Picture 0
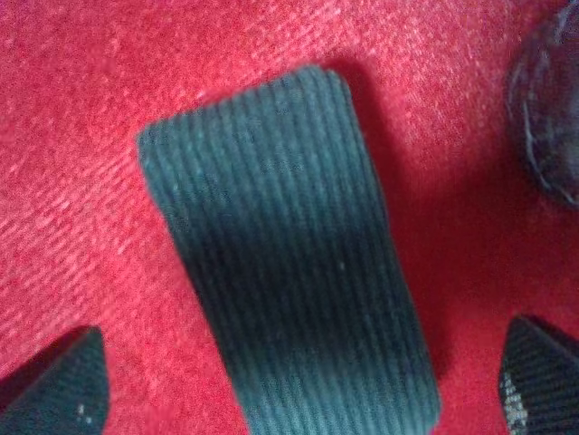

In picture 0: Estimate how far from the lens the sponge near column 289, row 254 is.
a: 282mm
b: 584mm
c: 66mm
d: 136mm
d: 136mm
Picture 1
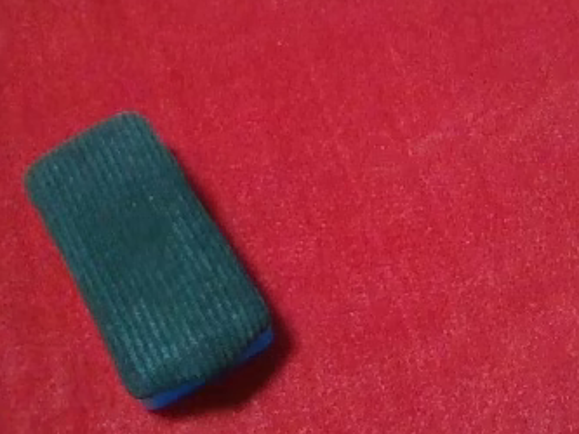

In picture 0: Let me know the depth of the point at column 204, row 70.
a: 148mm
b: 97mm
a: 148mm
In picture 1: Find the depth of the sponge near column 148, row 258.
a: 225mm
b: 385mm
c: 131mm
b: 385mm
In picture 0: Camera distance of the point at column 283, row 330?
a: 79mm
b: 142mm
b: 142mm
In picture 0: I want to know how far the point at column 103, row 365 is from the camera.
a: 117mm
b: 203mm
a: 117mm
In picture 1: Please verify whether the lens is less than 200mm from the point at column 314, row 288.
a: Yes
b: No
b: No
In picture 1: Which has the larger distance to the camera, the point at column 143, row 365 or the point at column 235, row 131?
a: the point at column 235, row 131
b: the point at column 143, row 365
a: the point at column 235, row 131
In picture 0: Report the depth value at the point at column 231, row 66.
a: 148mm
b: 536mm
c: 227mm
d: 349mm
a: 148mm
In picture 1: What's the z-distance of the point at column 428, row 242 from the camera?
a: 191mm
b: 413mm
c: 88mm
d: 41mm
b: 413mm
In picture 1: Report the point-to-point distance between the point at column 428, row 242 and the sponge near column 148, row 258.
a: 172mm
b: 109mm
b: 109mm
